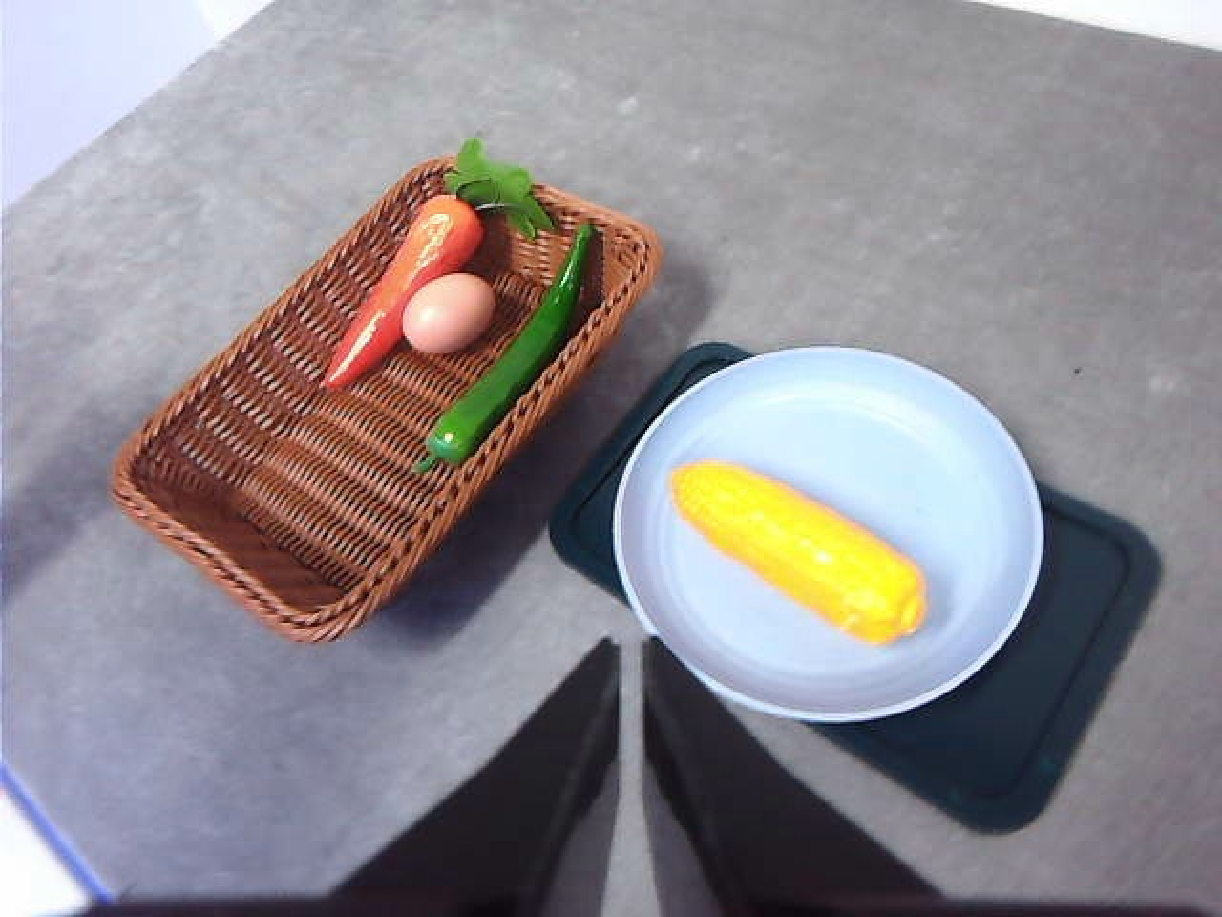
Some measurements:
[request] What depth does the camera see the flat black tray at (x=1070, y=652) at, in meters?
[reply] The camera is 0.388 m from the flat black tray at (x=1070, y=652).
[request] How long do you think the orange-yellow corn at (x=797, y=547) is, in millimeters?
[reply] That's around 136 mm.
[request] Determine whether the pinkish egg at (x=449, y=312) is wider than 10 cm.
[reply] nope
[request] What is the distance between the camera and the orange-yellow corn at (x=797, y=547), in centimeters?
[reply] It's 38.8 cm away.
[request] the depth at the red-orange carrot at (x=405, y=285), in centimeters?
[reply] About 52.1 cm from the camera.
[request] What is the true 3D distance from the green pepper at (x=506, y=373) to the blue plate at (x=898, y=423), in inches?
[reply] I get 8.5 in.
